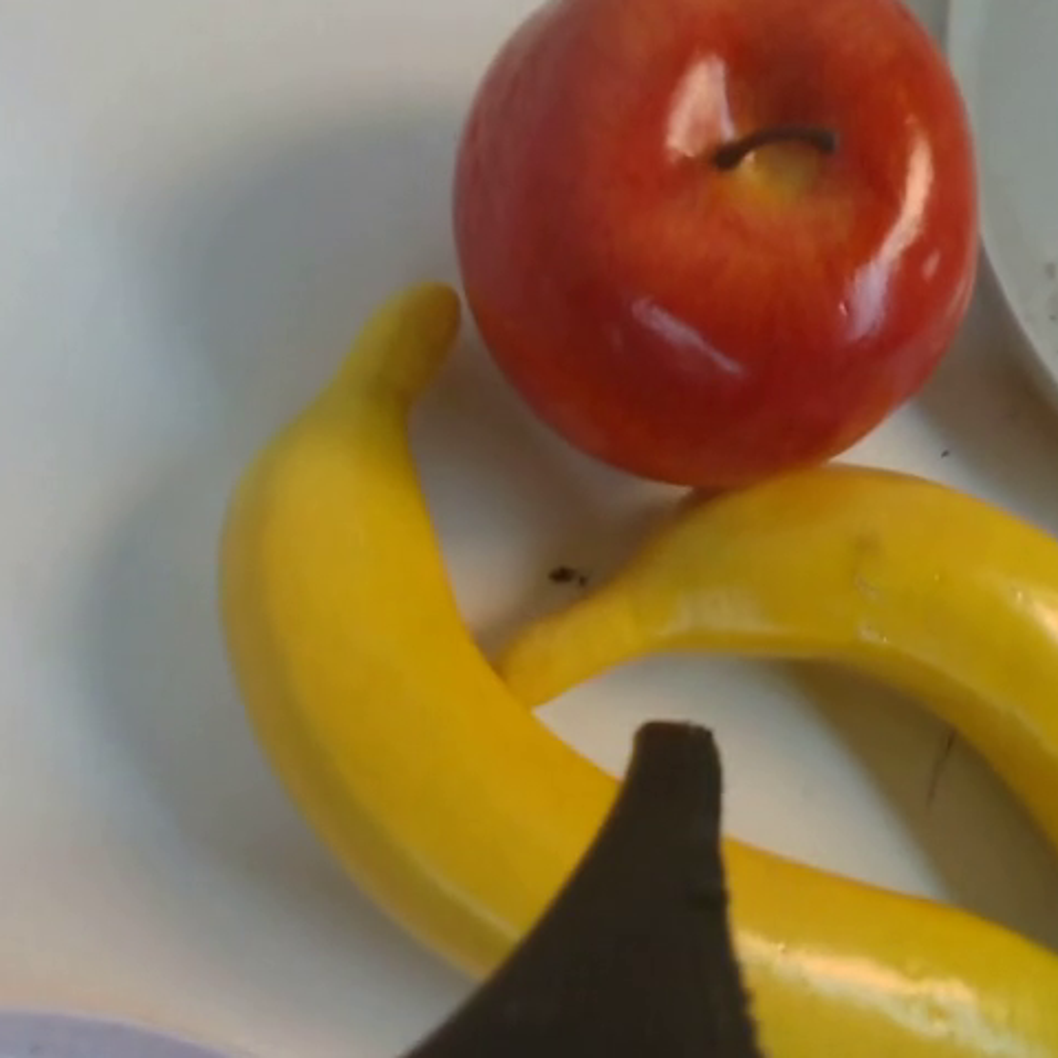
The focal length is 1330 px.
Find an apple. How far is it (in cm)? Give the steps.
Location: (713, 197)
Opposite edges: (457, 244), (975, 244)
Size in the image = 975 - 457 = 518 px
Real size: about 7.2 cm
Depth = focal length * real size / size in the image = 1330 * 7.2 / 518 = 18.5 cm
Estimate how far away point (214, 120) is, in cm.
24.1
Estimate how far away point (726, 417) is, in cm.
18.2
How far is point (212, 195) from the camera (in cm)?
23.9
